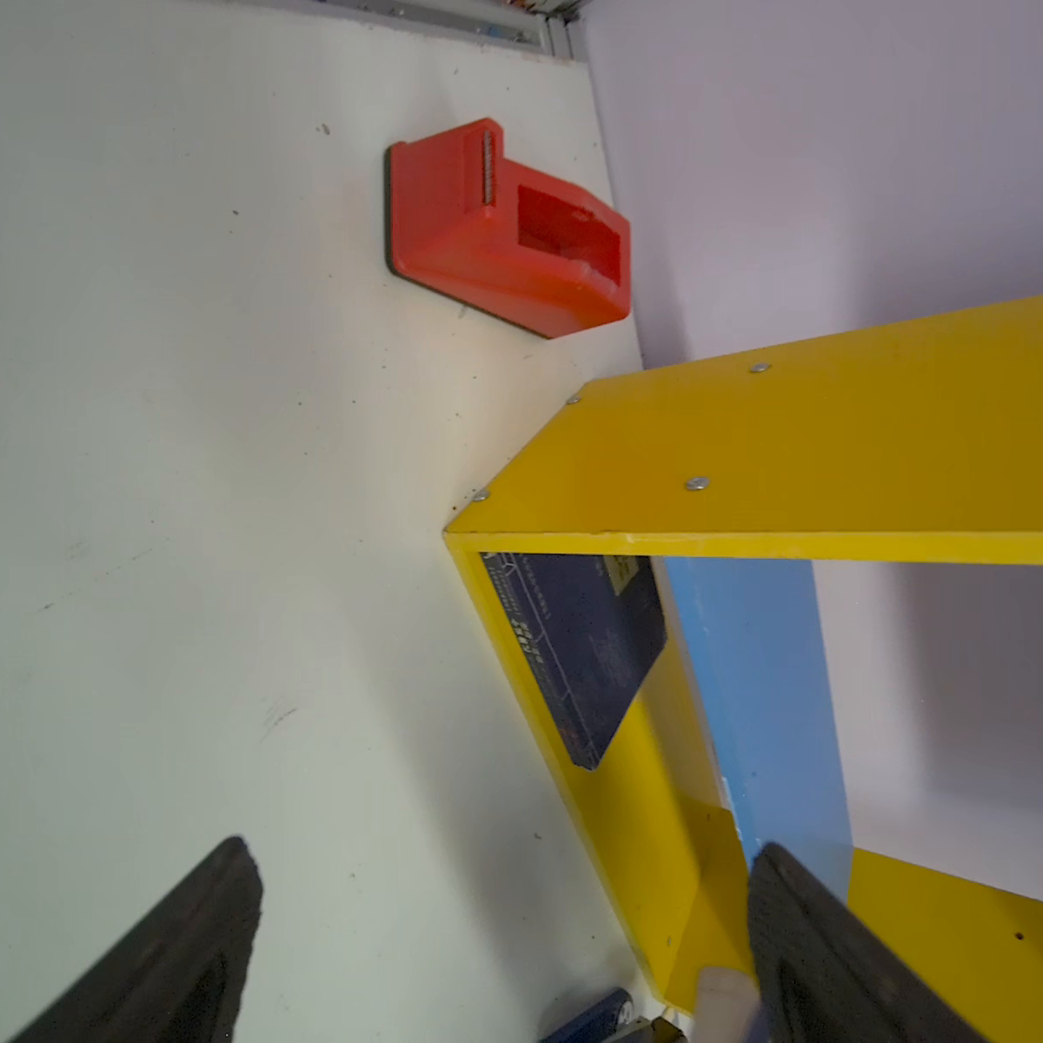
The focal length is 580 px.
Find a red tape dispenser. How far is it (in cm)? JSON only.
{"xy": [505, 229], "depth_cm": 29.6}
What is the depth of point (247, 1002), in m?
0.254
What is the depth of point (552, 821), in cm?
43.9
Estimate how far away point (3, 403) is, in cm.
19.2
